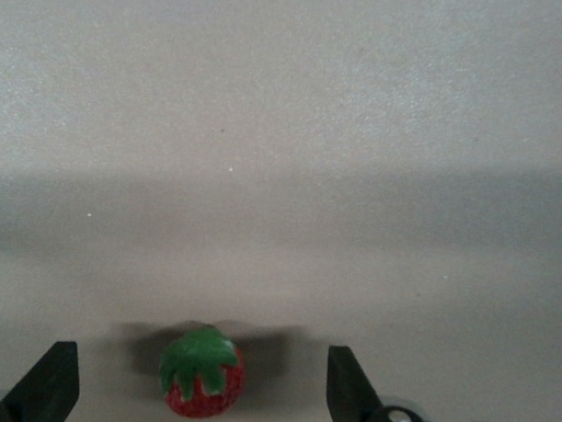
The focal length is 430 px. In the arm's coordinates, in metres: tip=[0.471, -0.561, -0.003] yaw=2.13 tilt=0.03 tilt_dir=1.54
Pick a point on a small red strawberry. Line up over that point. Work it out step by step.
Small red strawberry: pixel (202, 383)
Where the gripper would land: (203, 369)
Error right in the image: about 0.001 m
Error up in the image: about 0.007 m (measured parallel to the ground, though from here the point appears below the landing spot)
Image right, in the arm's axes = (cos(yaw), sin(yaw)) = (cos(2.13), sin(2.13)) = (-0.531, 0.848)
Image up, in the arm's axes = (-sin(yaw), cos(yaw)) = (-0.848, -0.531)
Move = error right * image right + error up * image up = 0.001 * (-0.531, 0.848) + 0.007 * (-0.848, -0.531) = (-0.006, -0.003) m
Goal = tip + move = (0.471, -0.561) + (-0.006, -0.003) = (0.465, -0.564) m
Distance to move = sqrt((-0.006)^2 + (-0.003)^2) = 0.007 m
Lined up already (within 0.02 m)? 0.007 < 0.02, so yes
